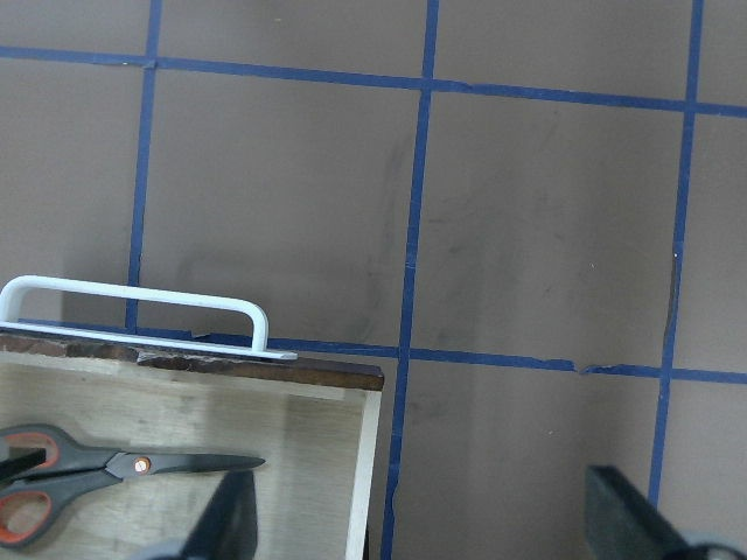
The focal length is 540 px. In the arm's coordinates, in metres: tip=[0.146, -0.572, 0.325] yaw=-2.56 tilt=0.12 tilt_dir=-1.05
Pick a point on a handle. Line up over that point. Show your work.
Handle: pixel (19, 286)
Where the gripper would land: (388, 352)
Error right in the image ≈ -0.234 m
Error up in the image ≈ 0.061 m
Image right, in the arm's axes = (cos(yaw), sin(yaw)) = (cos(-2.56), sin(-2.56)) = (-0.836, -0.549)
Image up, in the arm's axes = (-sin(yaw), cos(yaw)) = (0.549, -0.836)
Move = error right × image right + error up × image up = -0.234 × (-0.836, -0.549) + 0.061 × (0.549, -0.836) = (0.229, 0.077) m
Goal = tip + move = (0.146, -0.572) + (0.229, 0.077) = (0.375, -0.495) m
Length of the move = √(0.229² + 0.077²) = 0.242 m
Already lined up (within 0.02 m)? 0.242 ≥ 0.02, so no
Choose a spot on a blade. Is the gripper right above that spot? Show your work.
Blade: pixel (125, 466)
Where the gripper would land: (388, 352)
Error right in the image ≈ -0.180 m
Error up in the image ≈ -0.059 m
Image right, in the arm's axes = (cos(yaw), sin(yaw)) = (cos(-2.56), sin(-2.56)) = (-0.836, -0.549)
Image up, in the arm's axes = (-sin(yaw), cos(yaw)) = (0.549, -0.836)
Move = error right × image right + error up × image up = -0.180 × (-0.836, -0.549) + (-0.059) × (0.549, -0.836) = (0.118, 0.148) m
Goal = tip + move = (0.146, -0.572) + (0.118, 0.148) = (0.264, -0.424) m
Length of the move = √(0.118² + 0.148²) = 0.189 m
Lined up (within 0.02 m)? 0.189 ≥ 0.02, so no
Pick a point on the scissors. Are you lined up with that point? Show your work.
Scissors: pixel (76, 469)
Where the gripper would land: (388, 352)
Error right in the image ≈ -0.211 m
Error up in the image ≈ -0.061 m
Image right, in the arm's axes = (cos(yaw), sin(yaw)) = (cos(-2.56), sin(-2.56)) = (-0.836, -0.549)
Image up, in the arm's axes = (-sin(yaw), cos(yaw)) = (0.549, -0.836)
Move = error right × image right + error up × image up = -0.211 × (-0.836, -0.549) + (-0.061) × (0.549, -0.836) = (0.143, 0.167) m
Goal = tip + move = (0.146, -0.572) + (0.143, 0.167) = (0.289, -0.405) m
Length of the move = √(0.143² + 0.167²) = 0.220 m
Lined up (within 0.02 m)? 0.220 ≥ 0.02, so no
